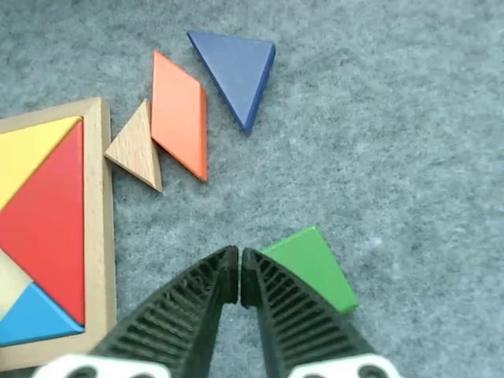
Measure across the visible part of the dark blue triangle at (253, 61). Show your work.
Physical size ≈ 3.3 cm
Edges: (215, 84), (275, 49)
Size in pixels = √((275 - 215)² + (84 - 49)²) = 69 px
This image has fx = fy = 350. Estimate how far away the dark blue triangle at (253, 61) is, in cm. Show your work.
Distance from the camera = focal length · physical size / size in pixels = 350 · 3.3 / 69 = 16.7 cm
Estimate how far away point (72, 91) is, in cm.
19.4
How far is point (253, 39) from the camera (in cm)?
17.3
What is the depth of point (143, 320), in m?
0.09
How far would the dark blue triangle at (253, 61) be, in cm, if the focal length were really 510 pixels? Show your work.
Distance from the camera = focal length · physical size / size in pixels = 510 · 3.3 / 69 = 24.4 cm
